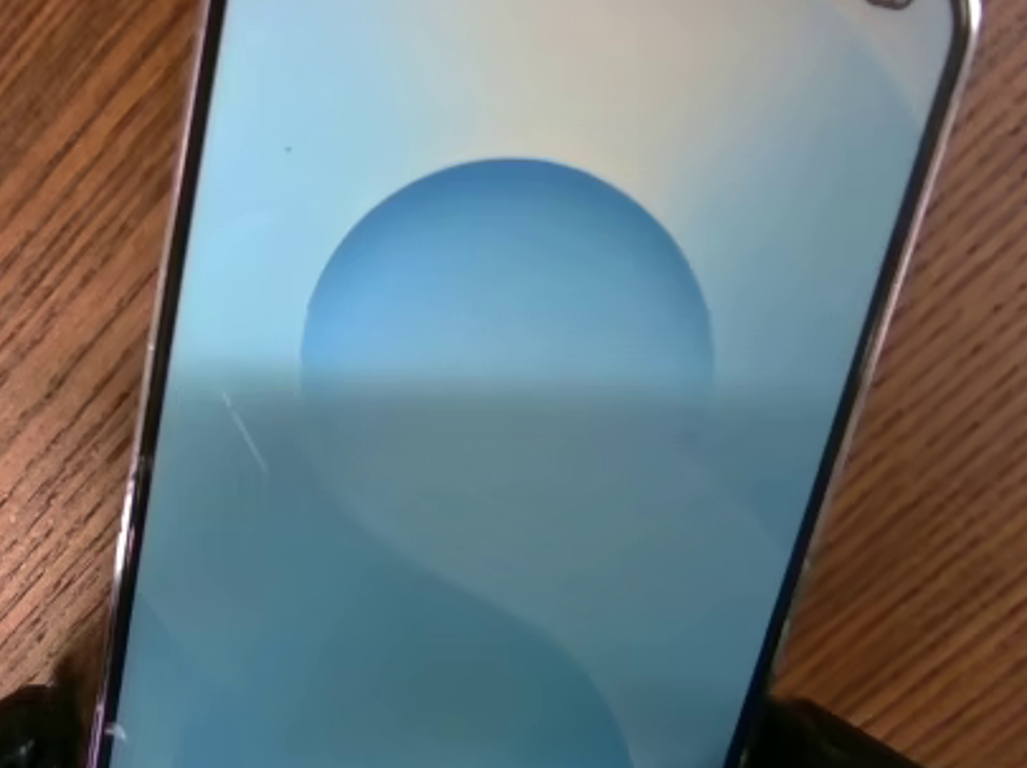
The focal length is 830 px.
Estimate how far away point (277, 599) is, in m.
0.086
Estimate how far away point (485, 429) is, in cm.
8.2
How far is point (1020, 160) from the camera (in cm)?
8.5
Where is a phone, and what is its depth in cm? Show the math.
Pixel: (554, 196)
Edge pixels: (147, 379), (826, 488)
Apparent size = sqrt((826 - 147)^2 + (488 - 379)^2) = 688 px
Real size ≈ 7.0 cm
Distance = focal length * real size / apparent size = 830 * 7.0 / 688 = 8.4 cm
